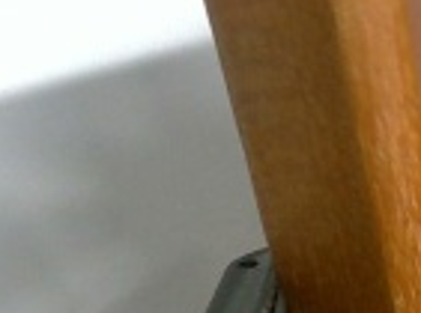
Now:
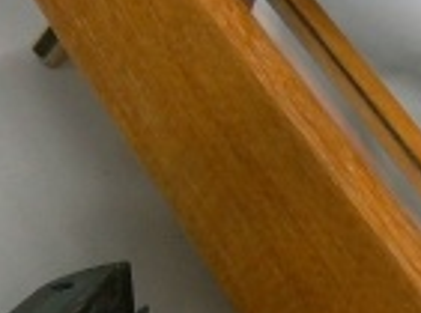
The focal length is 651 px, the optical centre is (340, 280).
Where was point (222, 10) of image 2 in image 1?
moved
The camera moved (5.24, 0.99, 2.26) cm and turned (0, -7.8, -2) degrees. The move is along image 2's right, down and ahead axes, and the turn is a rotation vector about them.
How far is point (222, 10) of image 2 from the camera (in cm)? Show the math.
Match in image 1: it moved, so can't triangulate
Estimated depth ≈ 8.0 cm
